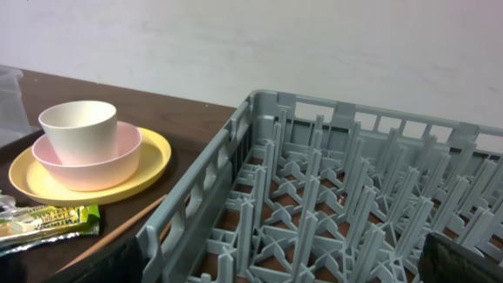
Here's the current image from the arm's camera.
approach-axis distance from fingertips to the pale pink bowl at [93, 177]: 212 mm
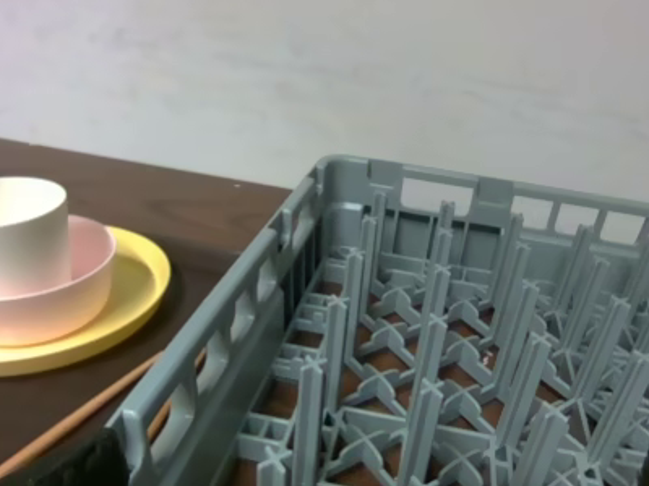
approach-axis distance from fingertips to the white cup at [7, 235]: 210 mm
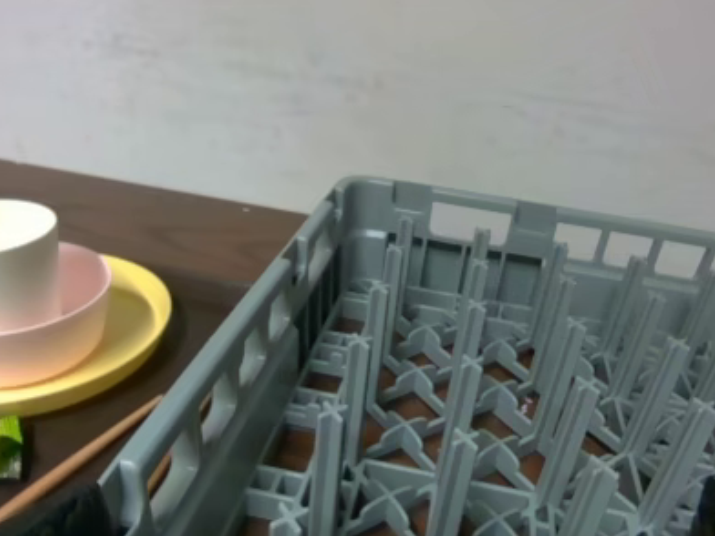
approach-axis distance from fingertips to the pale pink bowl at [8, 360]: 212 mm
